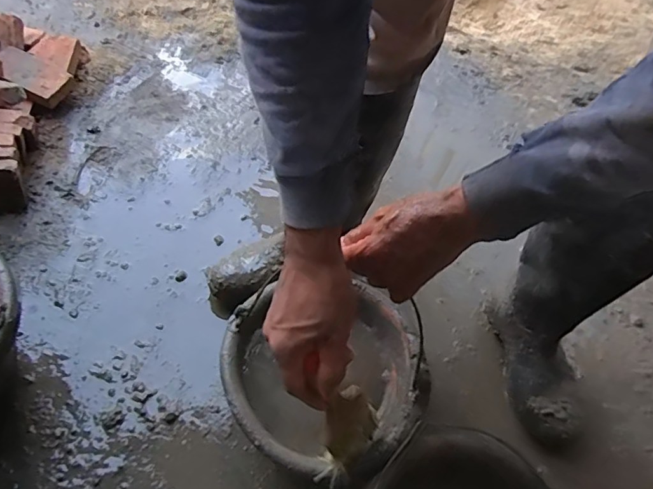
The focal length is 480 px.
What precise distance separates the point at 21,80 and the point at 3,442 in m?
0.79

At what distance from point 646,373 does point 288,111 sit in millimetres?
797

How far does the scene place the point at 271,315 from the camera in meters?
0.42

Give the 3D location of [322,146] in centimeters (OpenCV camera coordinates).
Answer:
(-0.6, -7.5, 37.1)

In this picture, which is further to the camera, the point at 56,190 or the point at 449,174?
the point at 449,174

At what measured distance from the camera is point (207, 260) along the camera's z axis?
847 mm

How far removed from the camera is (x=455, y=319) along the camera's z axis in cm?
86.4

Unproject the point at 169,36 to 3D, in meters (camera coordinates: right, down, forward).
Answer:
(-0.464, -0.608, 1.355)

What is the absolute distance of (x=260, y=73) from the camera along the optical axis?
35.0 centimetres

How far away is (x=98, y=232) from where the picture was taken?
0.85 meters

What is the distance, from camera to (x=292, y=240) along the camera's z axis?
0.40m

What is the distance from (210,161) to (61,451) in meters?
0.61

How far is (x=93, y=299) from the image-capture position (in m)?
0.77

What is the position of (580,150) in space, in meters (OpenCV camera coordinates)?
(0.181, -0.068, 0.378)

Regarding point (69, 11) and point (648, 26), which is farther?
point (69, 11)

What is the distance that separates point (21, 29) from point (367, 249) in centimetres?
118.2

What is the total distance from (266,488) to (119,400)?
0.25 meters

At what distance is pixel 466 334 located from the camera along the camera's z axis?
855mm

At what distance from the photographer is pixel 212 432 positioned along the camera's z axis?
2.195 feet

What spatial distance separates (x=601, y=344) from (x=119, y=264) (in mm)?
846

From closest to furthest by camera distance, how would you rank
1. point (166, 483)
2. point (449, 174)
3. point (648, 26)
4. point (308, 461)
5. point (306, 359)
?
point (306, 359) < point (308, 461) < point (166, 483) < point (449, 174) < point (648, 26)

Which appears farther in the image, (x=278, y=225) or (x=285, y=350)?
(x=278, y=225)

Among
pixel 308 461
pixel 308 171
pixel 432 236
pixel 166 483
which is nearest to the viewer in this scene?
pixel 308 171
